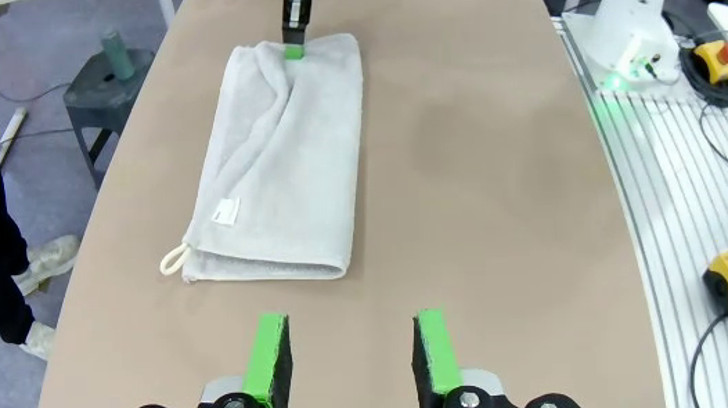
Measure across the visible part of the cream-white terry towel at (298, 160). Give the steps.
Real size ≈ 17.5 cm
Endpoints: (206, 154), (358, 164)
Apparent size = √((358 - 206)² + (164 - 154)²) = 152 px
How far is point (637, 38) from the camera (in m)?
0.773
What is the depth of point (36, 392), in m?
1.228
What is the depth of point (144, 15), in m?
2.261
